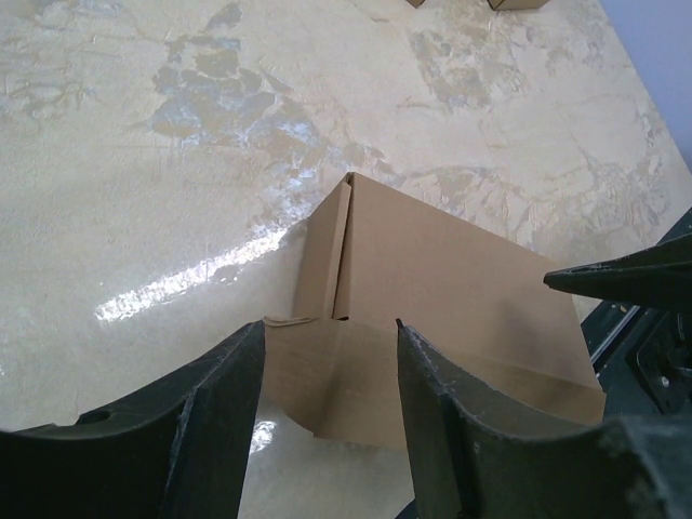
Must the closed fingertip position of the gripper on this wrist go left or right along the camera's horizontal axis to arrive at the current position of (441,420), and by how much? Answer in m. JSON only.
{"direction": "right", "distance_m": 0.024}

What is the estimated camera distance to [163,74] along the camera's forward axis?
0.248 metres

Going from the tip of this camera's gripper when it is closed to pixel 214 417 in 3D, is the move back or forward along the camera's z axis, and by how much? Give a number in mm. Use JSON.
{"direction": "back", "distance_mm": 56}

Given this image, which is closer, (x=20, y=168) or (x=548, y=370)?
(x=20, y=168)

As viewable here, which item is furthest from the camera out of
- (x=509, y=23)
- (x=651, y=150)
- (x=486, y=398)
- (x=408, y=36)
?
(x=651, y=150)

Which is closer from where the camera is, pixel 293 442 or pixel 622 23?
pixel 293 442

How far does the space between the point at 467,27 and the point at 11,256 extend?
410 millimetres

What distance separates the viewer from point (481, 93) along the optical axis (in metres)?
0.388

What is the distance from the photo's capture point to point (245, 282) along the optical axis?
0.240 m

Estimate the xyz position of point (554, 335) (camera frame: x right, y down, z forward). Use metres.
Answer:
(0.121, 0.044, 0.251)

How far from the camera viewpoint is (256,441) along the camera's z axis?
22.1 cm

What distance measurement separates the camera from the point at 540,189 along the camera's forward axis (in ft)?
1.290

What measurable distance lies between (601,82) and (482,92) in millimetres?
226

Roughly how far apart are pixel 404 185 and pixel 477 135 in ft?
0.343

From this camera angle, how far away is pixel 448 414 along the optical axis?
0.244 feet

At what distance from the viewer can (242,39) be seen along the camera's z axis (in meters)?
0.280

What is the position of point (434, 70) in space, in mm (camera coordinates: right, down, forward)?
(70, -167, 364)

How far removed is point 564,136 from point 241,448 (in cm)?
44.8

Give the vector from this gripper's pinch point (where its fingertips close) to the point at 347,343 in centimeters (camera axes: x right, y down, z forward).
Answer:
(0.6, 1.0, 3.2)

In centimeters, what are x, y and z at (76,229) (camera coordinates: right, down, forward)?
(-13.7, -1.6, 20.6)

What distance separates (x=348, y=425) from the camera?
0.580 ft

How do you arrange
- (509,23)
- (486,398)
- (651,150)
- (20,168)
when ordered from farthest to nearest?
(651,150) → (509,23) → (20,168) → (486,398)

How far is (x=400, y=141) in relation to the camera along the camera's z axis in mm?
324

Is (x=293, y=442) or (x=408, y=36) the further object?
(x=408, y=36)

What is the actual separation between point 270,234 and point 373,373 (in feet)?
0.370

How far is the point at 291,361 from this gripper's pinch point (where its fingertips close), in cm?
5.3

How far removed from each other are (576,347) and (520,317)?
48 millimetres
